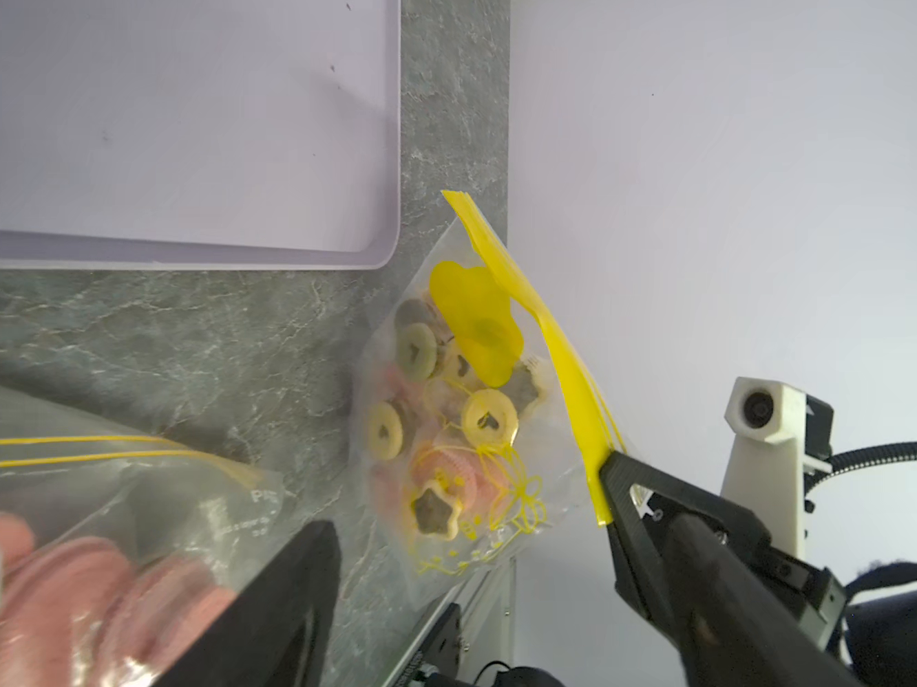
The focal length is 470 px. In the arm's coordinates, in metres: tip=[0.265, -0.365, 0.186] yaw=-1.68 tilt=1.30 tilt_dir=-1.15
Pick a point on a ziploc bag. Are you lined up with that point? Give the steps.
Ziploc bag: at (43, 544)
Where the gripper would land if it went straight down: (19, 467)
Gap right in the image ~ 0.004 m
Gap up in the image ~ -0.023 m
Image right, in the arm's axes = (cos(yaw), sin(yaw)) = (cos(-1.68), sin(-1.68)) = (-0.109, -0.994)
Image up, in the arm's axes = (-sin(yaw), cos(yaw)) = (0.994, -0.109)
Move = gap right * image right + gap up * image up = 0.004 * (-0.109, -0.994) + (-0.023) * (0.994, -0.109) = (-0.023, -0.001) m
Target = tip + move = (0.265, -0.365) + (-0.023, -0.001) = (0.242, -0.366) m
Distance to move = sqrt((-0.023)**2 + (-0.001)**2) = 0.023 m
Lined up (within 0.02 m)? 0.023 >= 0.02, so no
